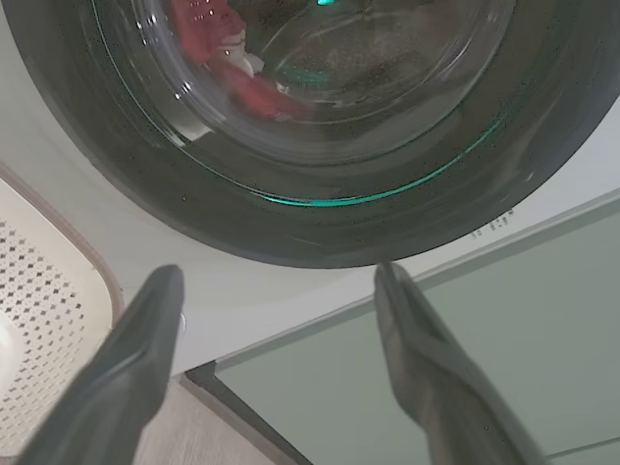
Length of the straight line joining the spot at pixel <240, 170> and the spot at pixel <543, 256> in m? No need to be exact. Leave out the unit. -> 0.35
depth of the spot at pixel <240, 170>
Use m. No need to be exact. Leave out the unit. -> 0.47
Ranking the spot at pixel <458, 297> and the spot at pixel <171, 449> by distance from the camera, which comes out farther? -> spot at pixel <171, 449>
Range to the spot at pixel <51, 163> in m? No need to be exact. Leave out the unit. -> 0.50
In this photo, does the spot at pixel <239, 123> lie less than 0.8 m from the point the shot was taken from? Return a boolean. -> true
Please estimate how far the spot at pixel <458, 297> lies from the spot at pixel <51, 163>. Use m. No need to be exact. Leave out the unit. -> 0.49
How far does the spot at pixel <543, 256> lie from the point of view of this shot in m? No need to be exact. Leave out the unit. -> 0.54
How far does the camera sit from the spot at pixel <417, 212> in m? No need to be exact. Leave out the unit. -> 0.47
